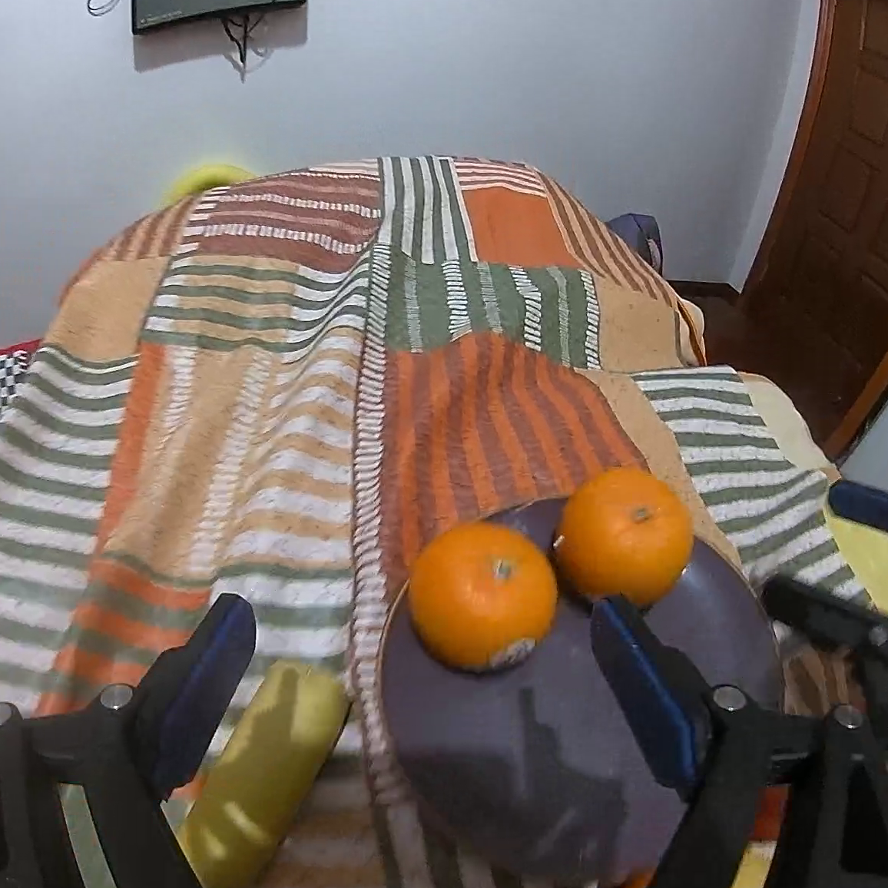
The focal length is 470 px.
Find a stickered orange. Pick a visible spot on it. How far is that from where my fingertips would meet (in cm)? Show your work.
Where the fingertips would meet: at (423, 594), depth ≈ 13.1 cm
Stickered orange: at (483, 601), depth ≈ 17.6 cm
Forward = object depth - fingertip depth = 17.6 - 13.1 = 4.5 cm
Right of the fingertips ≈ 2.3 cm
Down from the fingertips ≈ 1.5 cm
Distance = sqrt(forward^2 + right^2 + down^2) = sqrt(4.5^2 + 2.3^2 + 1.5^2) = 5.3 cm
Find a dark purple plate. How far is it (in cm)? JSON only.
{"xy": [578, 753], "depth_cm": 17.0}
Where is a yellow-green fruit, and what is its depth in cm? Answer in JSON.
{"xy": [263, 776], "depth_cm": 13.9}
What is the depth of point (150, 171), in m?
0.845
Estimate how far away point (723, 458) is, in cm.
29.1
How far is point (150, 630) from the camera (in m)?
0.197
